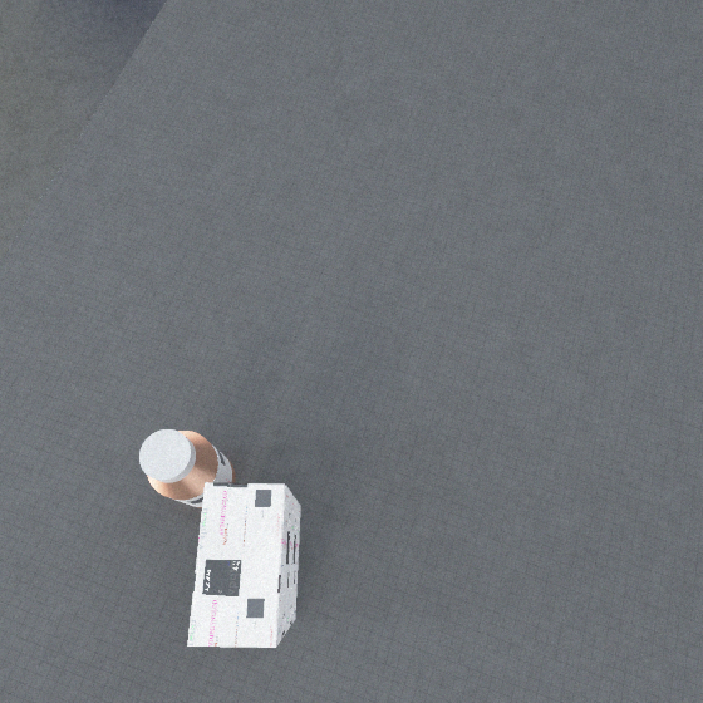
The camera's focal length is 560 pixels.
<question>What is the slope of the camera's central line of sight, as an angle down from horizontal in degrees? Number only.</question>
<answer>70</answer>
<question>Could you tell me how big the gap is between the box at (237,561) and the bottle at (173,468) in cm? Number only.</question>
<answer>1.4</answer>
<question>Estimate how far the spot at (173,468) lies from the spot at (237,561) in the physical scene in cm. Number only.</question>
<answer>7.2</answer>
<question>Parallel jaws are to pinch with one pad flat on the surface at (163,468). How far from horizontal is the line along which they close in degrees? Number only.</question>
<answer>90</answer>
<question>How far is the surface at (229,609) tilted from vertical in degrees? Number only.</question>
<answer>90</answer>
